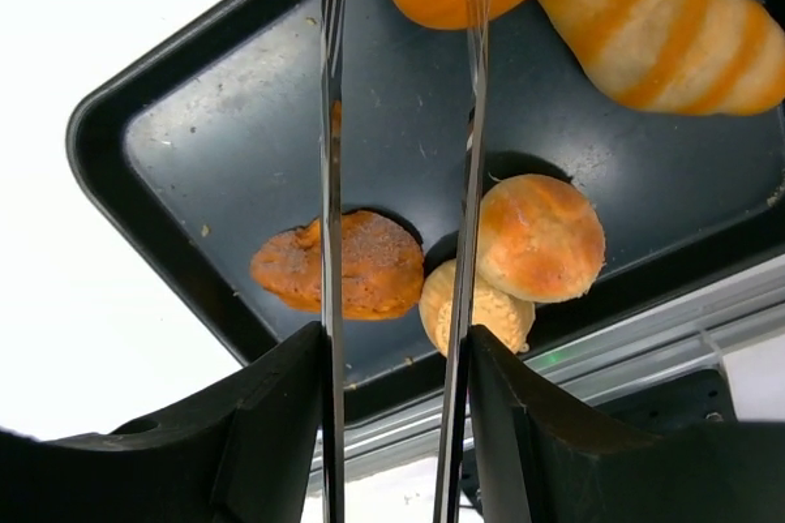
To approach the long striped roll near (665,31) from its side facing toward the gripper, should you come in from the right or left, in the camera's view?
left
After rotating the image a quarter turn to the left, would the long striped roll near (665,31) sit above or below the flat brown roll near (380,266)?
above
